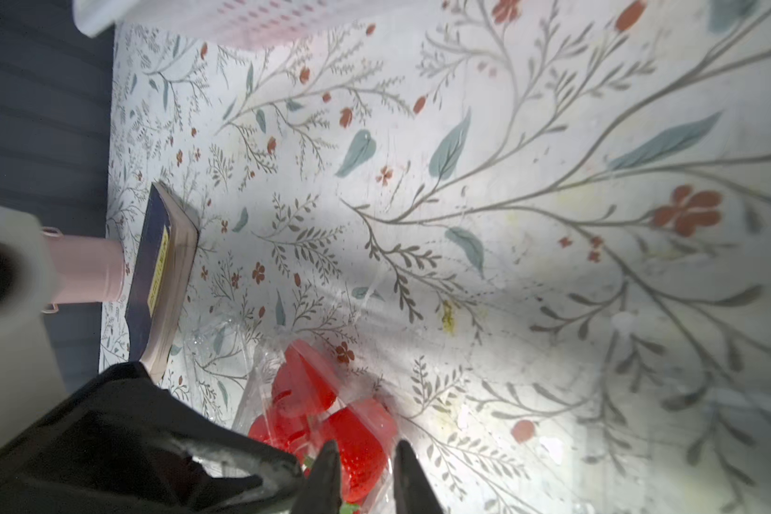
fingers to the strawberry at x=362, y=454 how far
It's 2.3 in.
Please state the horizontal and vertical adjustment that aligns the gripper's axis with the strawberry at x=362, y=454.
Shift 0.2 in to the left and 1.8 in down.
